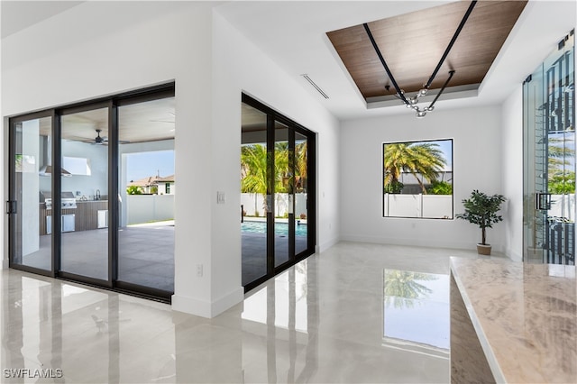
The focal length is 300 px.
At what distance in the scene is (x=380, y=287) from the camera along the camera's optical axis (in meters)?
3.87

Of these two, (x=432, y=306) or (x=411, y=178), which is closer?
(x=432, y=306)

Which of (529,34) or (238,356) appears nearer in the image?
(238,356)

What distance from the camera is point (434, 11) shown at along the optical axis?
3346 millimetres

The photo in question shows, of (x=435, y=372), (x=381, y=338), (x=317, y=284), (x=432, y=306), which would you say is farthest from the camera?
(x=317, y=284)

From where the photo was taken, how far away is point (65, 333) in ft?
8.47

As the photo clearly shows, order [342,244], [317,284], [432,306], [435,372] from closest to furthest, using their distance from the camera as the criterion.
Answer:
[435,372], [432,306], [317,284], [342,244]

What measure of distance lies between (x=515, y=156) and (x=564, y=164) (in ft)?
5.83

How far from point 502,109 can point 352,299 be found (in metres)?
5.32

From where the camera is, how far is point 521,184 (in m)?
5.02

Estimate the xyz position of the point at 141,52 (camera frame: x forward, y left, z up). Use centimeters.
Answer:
(340, 166, 157)

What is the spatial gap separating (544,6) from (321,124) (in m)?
3.74

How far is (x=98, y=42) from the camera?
3.71 m

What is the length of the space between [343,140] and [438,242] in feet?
10.6

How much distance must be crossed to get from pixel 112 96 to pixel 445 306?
4.53 meters

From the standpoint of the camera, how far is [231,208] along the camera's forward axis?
3.34 metres

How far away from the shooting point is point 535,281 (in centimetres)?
109

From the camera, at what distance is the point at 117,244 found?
379 cm

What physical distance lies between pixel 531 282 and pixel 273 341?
1.96m

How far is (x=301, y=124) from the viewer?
530 cm

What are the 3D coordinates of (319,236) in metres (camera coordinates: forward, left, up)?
(6.04, -0.62, -0.89)

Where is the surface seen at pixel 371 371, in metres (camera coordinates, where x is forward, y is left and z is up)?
(2.06, -0.57, -1.23)
